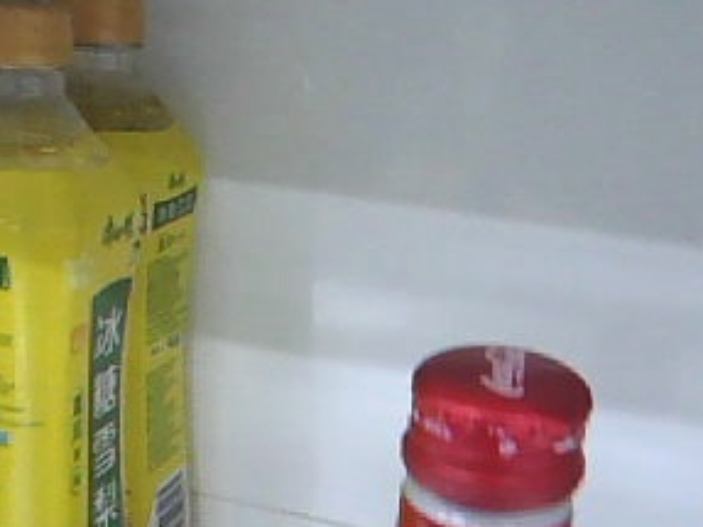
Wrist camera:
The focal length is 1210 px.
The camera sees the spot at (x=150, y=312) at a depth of 421 mm.
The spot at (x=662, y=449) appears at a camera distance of 423 mm.
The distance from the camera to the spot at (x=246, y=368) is 467 mm.
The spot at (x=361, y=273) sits 441 mm from the camera.
